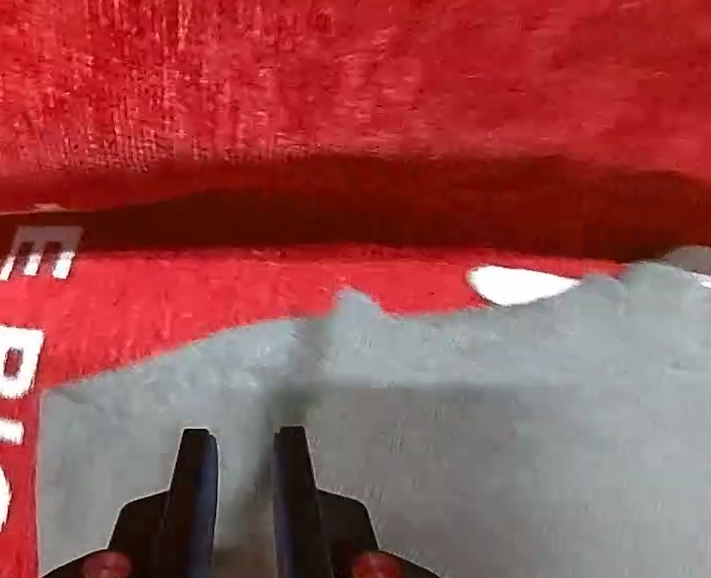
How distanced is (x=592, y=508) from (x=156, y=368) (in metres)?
0.152

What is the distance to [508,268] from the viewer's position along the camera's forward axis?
0.237 metres

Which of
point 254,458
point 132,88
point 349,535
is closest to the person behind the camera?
point 349,535

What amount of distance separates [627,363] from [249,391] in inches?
5.21

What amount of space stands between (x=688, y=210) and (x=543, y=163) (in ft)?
0.206

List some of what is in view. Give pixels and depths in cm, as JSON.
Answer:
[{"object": "grey knit garment", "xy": [597, 506], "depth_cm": 18.8}]

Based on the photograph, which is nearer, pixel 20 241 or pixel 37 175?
pixel 37 175

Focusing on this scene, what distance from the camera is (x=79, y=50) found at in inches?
4.97

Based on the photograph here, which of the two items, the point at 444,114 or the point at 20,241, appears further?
the point at 20,241

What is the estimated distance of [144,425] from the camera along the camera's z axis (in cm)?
18.6

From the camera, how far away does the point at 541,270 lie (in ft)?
0.776

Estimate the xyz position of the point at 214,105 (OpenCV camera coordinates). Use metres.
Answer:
(-0.032, -0.043, 0.139)

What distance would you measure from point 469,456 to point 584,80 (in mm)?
115

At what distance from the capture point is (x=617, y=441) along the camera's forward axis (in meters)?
0.198

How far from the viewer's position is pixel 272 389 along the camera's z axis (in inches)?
7.70

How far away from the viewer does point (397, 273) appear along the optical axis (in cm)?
23.7

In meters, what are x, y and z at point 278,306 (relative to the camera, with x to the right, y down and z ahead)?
(-0.028, 0.006, 0.226)

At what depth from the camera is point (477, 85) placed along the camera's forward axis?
0.456 feet
